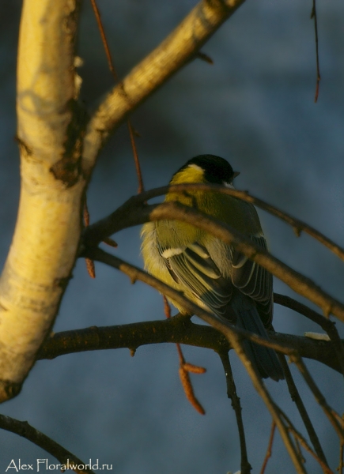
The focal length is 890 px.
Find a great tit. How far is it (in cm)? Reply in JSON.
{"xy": [214, 257], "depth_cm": 48.9}
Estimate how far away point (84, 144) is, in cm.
28.1
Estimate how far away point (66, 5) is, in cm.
26.2
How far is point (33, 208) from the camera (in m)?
0.286
